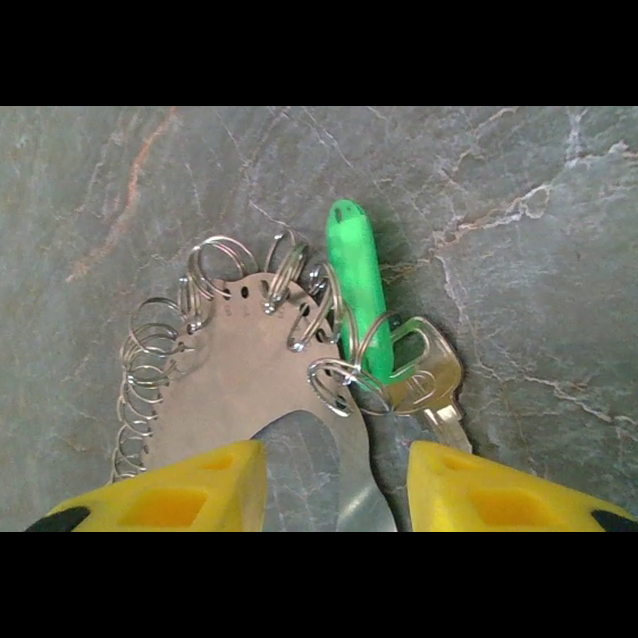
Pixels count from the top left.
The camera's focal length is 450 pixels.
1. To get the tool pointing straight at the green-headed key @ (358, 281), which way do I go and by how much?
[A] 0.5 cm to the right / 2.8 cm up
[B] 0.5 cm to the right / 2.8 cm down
A
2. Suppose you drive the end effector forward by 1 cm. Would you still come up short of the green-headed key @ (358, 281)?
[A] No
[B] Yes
B
